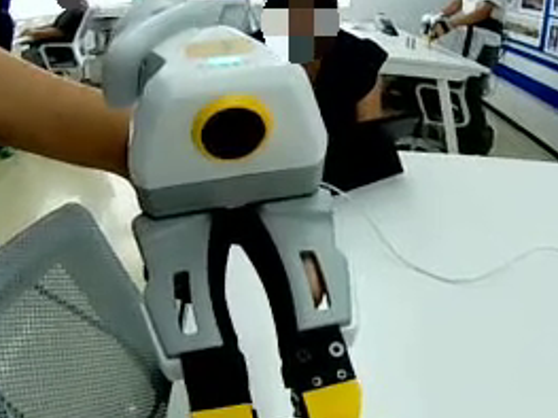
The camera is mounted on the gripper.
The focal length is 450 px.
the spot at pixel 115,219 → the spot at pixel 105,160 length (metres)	2.0
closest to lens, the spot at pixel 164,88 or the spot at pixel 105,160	spot at pixel 164,88
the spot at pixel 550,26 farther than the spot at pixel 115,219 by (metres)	0.9
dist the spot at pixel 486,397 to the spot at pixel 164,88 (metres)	0.4
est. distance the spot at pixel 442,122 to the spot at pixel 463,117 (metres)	0.2
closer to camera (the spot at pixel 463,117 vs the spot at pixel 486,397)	spot at pixel 486,397
